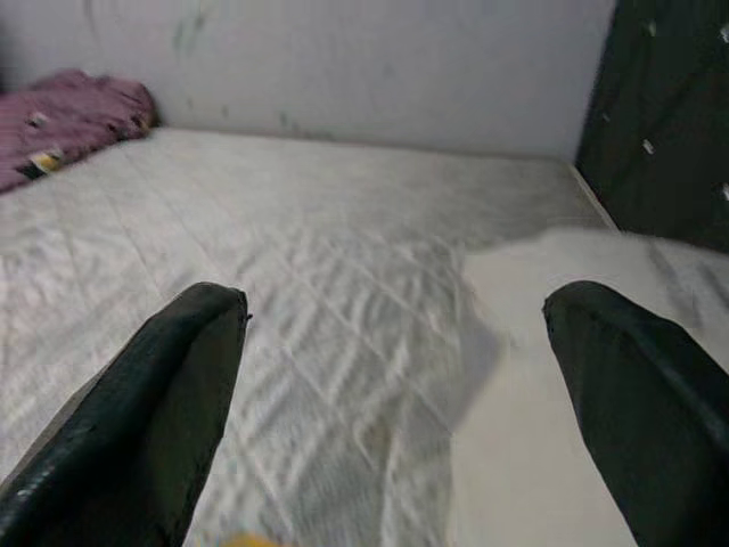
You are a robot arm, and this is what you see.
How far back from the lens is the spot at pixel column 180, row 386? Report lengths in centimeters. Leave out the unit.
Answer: 6.7
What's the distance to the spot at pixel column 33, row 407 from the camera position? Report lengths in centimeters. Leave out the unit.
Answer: 46.5
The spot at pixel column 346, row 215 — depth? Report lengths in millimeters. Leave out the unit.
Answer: 876
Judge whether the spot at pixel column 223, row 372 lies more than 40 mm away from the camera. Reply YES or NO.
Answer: YES
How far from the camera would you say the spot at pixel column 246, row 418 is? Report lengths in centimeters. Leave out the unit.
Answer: 46.1
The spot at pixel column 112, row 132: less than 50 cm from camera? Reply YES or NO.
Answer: NO
